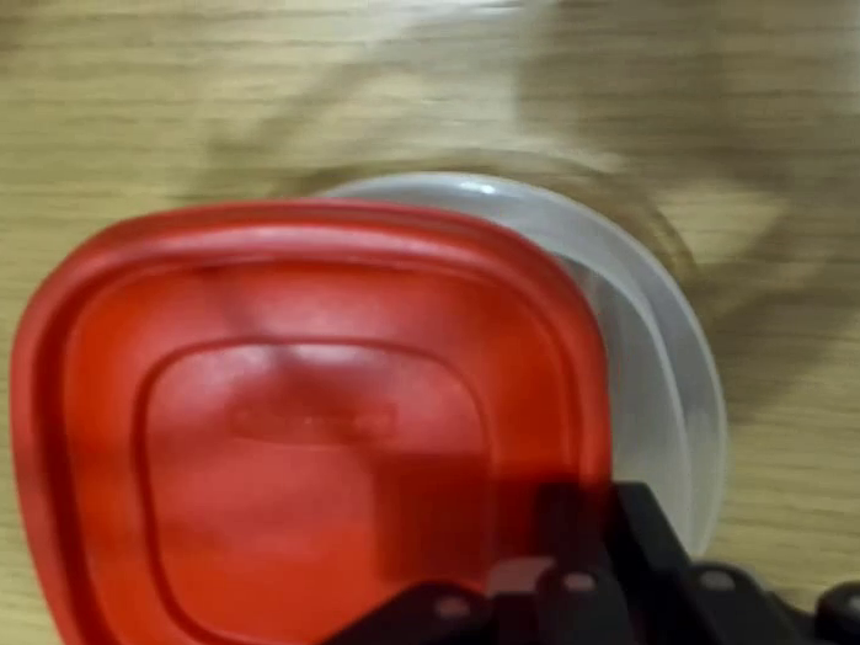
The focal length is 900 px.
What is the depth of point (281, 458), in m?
0.174
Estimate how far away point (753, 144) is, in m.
0.220
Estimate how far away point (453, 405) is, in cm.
16.5
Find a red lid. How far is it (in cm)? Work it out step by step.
Location: (308, 367)
Endpoints: (27, 532), (568, 279)
Span in pixels = √((568 − 27)² + (532 − 279)²) = 597 px
True span ≈ 11.7 cm
Depth = focal length × true span ÷ span in pixels = 900 × 11.7 ÷ 597 = 17.6 cm
